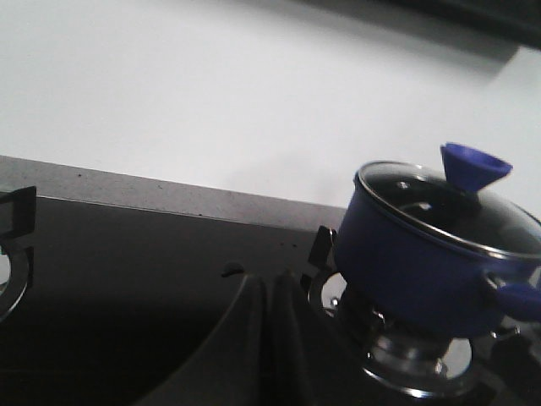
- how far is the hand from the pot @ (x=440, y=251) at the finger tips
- 0.220 m
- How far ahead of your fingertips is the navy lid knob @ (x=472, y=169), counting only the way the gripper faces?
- 0.209 m
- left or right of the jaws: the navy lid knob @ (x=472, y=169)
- right
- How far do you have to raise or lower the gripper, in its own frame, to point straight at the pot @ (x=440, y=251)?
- 0.077 m down
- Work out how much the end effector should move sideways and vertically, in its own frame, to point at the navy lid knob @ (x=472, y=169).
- 0.159 m to the right / 0.030 m down
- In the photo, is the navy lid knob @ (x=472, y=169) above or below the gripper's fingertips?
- above
